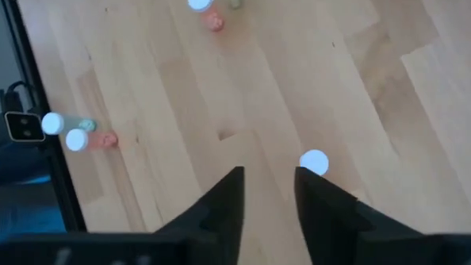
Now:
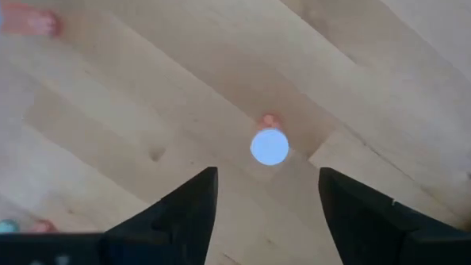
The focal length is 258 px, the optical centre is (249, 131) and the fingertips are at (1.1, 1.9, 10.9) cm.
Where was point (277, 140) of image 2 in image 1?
[323, 158]
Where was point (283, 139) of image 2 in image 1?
[326, 161]
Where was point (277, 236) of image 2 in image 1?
[269, 245]
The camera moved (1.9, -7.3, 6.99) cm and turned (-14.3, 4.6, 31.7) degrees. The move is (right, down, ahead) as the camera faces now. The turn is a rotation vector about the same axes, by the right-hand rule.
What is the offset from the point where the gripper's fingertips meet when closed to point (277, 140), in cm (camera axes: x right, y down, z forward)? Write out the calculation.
Match in image 1: (323, 158)
Lens distortion: small
With the camera's turn undone = (323, 158) rotated by (14.3, -4.6, -31.7) degrees = (289, 59)
Parallax in y = 59 - 140 = -81 px
Pixels from centre = 59 - 131 = -72 px
Depth = (focal length × move down - pixels from centre × move ahead) / parallax = (258 × (-7.3) - (-72) × 6.99) / (-81) = (-1883.4 - (-503.28)) / (-81) = -1380.12 / (-81) = 17.0 cm
Right of the camera = (x - centre x) × depth / focal length = (277 - 249) × 17.0 / 258 = 1.8 cm
Down from the camera = (y - centre y) × depth / focal length = (140 - 131) × 17.0 / 258 = 0.6 cm
Offset = (right, down, depth) - fingertips = (1.8, 0.6, 17.0) - (1.1, 1.9, 10.9) = (0.7, -1.3, 6.1) cm
Between the fingers? no
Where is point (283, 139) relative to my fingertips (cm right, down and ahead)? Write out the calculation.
Match in image 1: (326, 161)
Lens distortion: small
With the camera's turn undone = (326, 161) rotated by (14.3, -4.6, -31.7) degrees = (293, 60)
Parallax in y = 60 - 139 = -79 px
Pixels from centre = 60 - 131 = -71 px
Depth = (focal length × move down - pixels from centre × move ahead) / parallax = (258 × (-7.3) - (-71) × 6.99) / (-79) = (-1883.4 - (-496.29)) / (-79) = -1387.11 / (-79) = 17.6 cm
Right of the camera = (x - centre x) × depth / focal length = (283 - 249) × 17.6 / 258 = 2.3 cm
Down from the camera = (y - centre y) × depth / focal length = (139 - 131) × 17.6 / 258 = 0.5 cm
Offset = (right, down, depth) - fingertips = (2.3, 0.5, 17.6) - (1.1, 1.9, 10.9) = (1.2, -1.4, 6.7) cm
Between the fingers? no
